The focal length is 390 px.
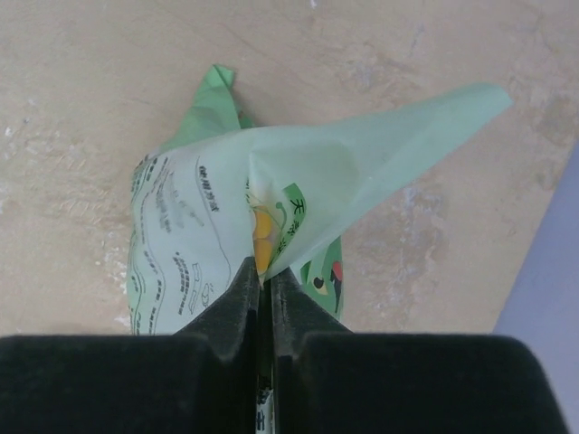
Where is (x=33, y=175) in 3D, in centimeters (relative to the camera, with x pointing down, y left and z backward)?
(-2.8, 17.7, -26.1)

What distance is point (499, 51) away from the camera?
0.340 metres

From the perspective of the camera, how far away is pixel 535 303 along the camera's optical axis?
0.405m

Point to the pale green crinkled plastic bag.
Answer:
(187, 227)

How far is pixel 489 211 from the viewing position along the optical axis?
0.378m

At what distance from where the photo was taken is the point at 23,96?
0.815ft

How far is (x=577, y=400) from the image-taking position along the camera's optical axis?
355mm

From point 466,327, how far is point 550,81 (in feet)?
0.801

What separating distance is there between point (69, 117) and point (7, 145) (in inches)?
1.75

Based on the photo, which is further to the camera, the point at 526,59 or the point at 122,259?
the point at 526,59

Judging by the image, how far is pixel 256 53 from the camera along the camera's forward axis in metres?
0.284

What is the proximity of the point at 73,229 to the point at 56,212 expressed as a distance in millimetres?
16

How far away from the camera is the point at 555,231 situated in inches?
15.77

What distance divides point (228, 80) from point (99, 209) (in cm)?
13.3

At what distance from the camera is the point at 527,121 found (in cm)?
36.5

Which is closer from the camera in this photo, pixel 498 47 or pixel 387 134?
pixel 387 134

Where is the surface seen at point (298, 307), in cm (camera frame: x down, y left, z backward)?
(2.2, -0.2, -9.4)

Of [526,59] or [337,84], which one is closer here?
[337,84]
